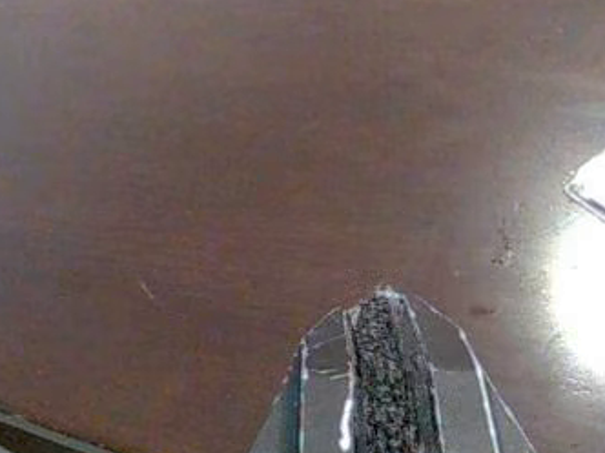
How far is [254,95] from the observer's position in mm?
255

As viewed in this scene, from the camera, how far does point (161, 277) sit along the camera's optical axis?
0.218 meters

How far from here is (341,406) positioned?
8.3 centimetres

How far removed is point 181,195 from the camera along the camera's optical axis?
23.6cm

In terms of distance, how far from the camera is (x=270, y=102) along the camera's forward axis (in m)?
0.250

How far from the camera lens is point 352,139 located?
22.9 cm

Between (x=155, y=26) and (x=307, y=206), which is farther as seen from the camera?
(x=155, y=26)

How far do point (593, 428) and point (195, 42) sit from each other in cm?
19.7

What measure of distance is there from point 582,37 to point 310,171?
91 millimetres

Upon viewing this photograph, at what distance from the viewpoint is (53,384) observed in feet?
0.675

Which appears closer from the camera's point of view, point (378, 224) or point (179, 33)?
point (378, 224)

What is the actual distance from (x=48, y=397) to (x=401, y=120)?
5.11 inches

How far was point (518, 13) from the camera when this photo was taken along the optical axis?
242 millimetres

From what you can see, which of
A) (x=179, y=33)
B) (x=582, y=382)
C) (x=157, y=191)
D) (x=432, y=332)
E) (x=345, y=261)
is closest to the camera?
(x=432, y=332)

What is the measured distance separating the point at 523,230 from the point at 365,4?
0.114 meters

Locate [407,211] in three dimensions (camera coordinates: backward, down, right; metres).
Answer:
(-0.207, -0.004, 0.029)

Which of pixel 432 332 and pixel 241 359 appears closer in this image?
pixel 432 332

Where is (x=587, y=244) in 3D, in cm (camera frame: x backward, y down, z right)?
(-18.6, 0.5, 7.1)

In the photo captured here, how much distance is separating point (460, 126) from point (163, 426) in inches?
4.67

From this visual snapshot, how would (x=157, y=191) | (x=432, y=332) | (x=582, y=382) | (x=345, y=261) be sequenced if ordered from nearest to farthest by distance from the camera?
(x=432, y=332) < (x=582, y=382) < (x=345, y=261) < (x=157, y=191)

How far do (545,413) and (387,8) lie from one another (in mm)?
155

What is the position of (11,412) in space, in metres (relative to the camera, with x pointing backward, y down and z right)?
(-0.205, 0.052, -0.080)

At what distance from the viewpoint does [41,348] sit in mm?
215
